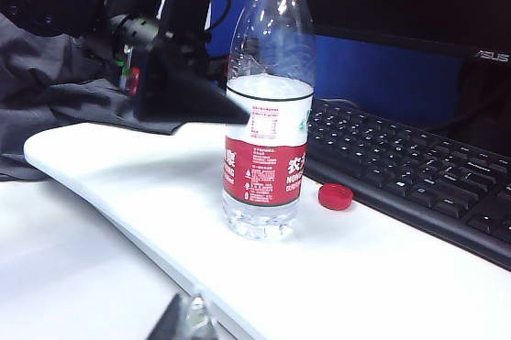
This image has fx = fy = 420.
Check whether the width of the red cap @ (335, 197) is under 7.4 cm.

yes

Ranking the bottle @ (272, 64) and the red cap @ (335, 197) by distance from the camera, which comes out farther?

the red cap

